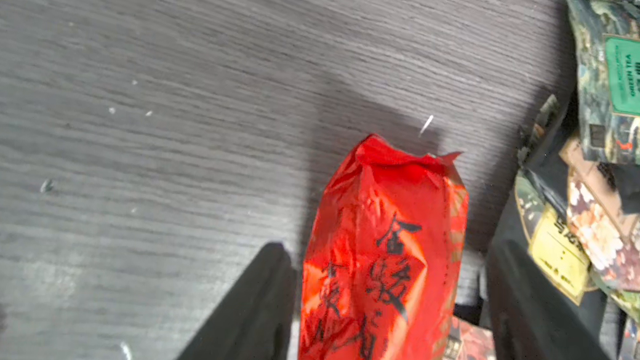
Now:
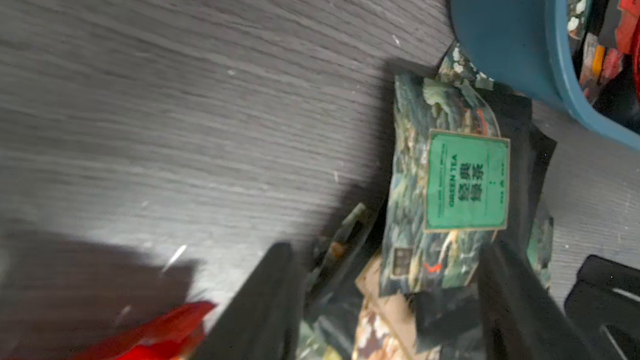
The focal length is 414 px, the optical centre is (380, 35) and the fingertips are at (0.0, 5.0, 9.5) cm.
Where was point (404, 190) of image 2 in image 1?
[589, 80]
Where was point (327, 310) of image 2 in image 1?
[539, 171]
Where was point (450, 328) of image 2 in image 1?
out of view
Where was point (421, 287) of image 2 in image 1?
[618, 160]
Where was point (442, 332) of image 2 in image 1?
out of view
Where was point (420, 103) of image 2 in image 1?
[590, 13]
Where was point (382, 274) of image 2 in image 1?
[582, 145]
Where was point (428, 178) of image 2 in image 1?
[607, 72]
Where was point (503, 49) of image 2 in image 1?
out of view
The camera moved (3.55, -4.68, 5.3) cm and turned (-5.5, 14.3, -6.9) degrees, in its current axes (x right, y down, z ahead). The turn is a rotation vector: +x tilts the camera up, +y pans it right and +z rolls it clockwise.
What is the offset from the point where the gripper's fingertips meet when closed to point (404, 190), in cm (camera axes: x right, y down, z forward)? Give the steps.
Match in image 1: (589, 80)
Lens distortion: small
With the camera's turn undone = (589, 80) rotated by (5.5, -14.3, 6.9) degrees = (467, 54)
Shift in y = 54 − 190 = -136 px
Pixels from centre = 54 − 35 = 19 px
Depth = (focal length × move down − pixels from centre × move ahead) / shift = (414 × (-4.68) − 19 × 5.3) / (-136) = (-1937.52 − 100.7) / (-136) = -2038.22 / (-136) = 15.0 cm
Right of the camera ≈ 0.9 cm
Down from the camera ≈ 5.3 cm
From the fingertips = (right, down, depth) − fingertips = (0.9, 5.3, 15.0) − (0.0, 5.0, 9.5) = (0.9, 0.3, 5.5) cm
If I closed now, would that point be between the fingertips? no
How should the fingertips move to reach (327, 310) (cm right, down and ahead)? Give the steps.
Match in image 1: (539, 171)
Lens distortion: small
With the camera's turn undone = (539, 171) rotated by (5.5, -14.3, 6.9) degrees = (413, 133)
Shift in y = 133 − 310 = -177 px
Pixels from centre = 133 − 35 = 98 px
Depth = (focal length × move down − pixels from centre × move ahead) / shift = (414 × (-4.68) − 98 × 5.3) / (-177) = (-1937.52 − 519.4) / (-177) = -2456.92 / (-177) = 13.9 cm
Right of the camera ≈ -1.8 cm
Down from the camera ≈ 8.7 cm
From the fingertips = (right, down, depth) − fingertips = (-1.8, 8.7, 13.9) − (0.0, 5.0, 9.5) = (-1.8, 3.7, 4.4) cm
If I closed now, would that point be between the fingertips? no
